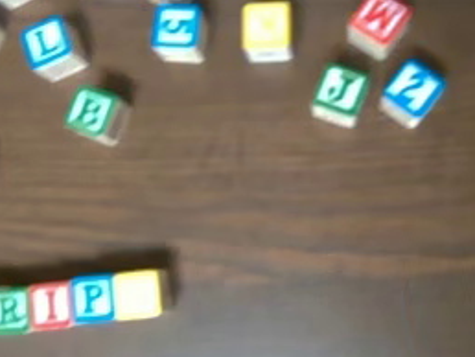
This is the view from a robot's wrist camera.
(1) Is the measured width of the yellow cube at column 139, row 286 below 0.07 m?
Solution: yes
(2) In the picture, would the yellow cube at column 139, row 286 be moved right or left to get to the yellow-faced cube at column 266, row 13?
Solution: right
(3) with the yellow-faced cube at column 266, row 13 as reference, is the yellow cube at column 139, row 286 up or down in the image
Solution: down
